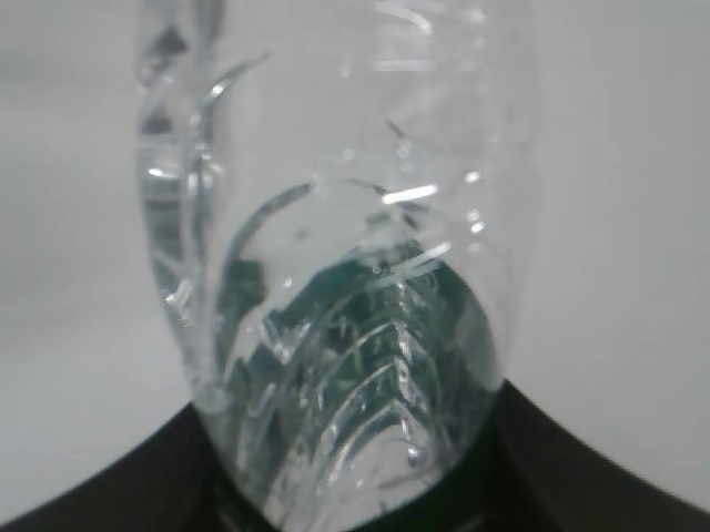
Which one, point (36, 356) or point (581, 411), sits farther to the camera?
point (581, 411)

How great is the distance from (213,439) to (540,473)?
0.151ft

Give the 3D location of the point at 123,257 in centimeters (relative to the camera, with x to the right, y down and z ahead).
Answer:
(-13.2, 0.7, 30.9)

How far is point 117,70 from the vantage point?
0.951 ft

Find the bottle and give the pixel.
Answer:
(334, 278)

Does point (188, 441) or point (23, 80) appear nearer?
point (188, 441)

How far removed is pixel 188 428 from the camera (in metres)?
0.083

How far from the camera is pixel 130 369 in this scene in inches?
12.89

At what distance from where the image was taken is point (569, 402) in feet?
1.181

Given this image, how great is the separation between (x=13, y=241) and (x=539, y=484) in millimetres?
263

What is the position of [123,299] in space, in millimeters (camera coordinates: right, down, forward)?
(-134, 31, 314)

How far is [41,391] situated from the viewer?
0.915 ft

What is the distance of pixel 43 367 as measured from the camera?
0.910 ft

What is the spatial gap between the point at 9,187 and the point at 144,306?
0.347ft

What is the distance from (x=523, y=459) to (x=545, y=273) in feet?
0.977

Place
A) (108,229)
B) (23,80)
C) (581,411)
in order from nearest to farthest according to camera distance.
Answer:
1. (23,80)
2. (108,229)
3. (581,411)

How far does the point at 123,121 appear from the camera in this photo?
29.8 cm

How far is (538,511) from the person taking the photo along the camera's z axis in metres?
0.061
